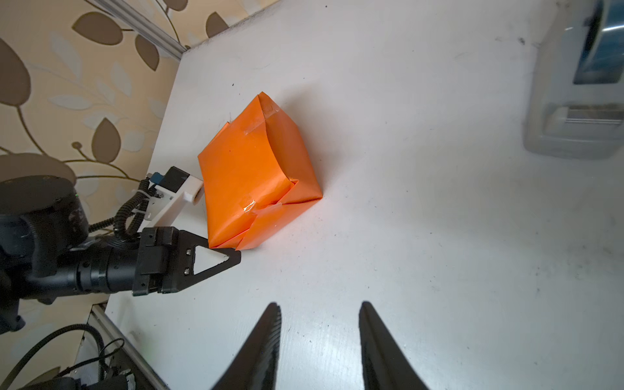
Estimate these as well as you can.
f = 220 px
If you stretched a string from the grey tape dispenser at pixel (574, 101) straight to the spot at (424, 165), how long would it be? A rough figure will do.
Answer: Straight line: 11 cm.
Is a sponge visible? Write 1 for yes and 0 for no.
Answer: 0
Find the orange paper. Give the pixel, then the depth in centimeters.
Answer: (251, 182), 24 cm
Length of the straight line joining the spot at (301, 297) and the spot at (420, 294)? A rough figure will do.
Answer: Approximately 14 cm.
